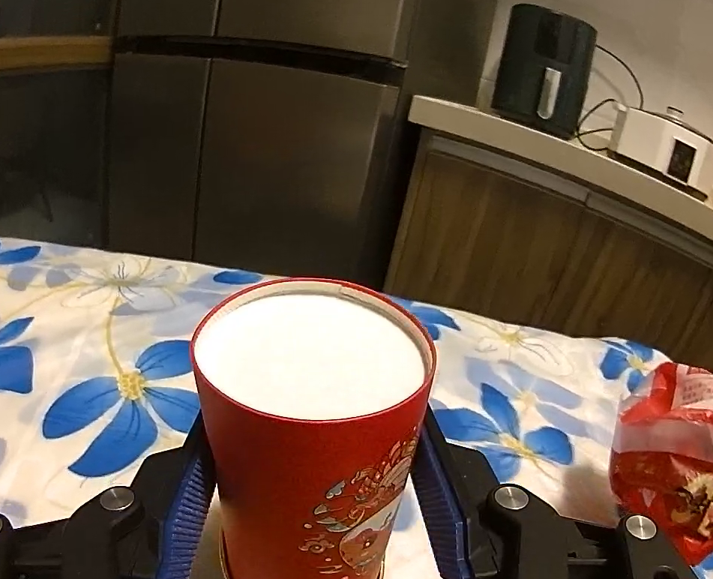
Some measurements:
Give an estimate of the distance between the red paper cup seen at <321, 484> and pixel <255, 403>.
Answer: ~1.9 cm
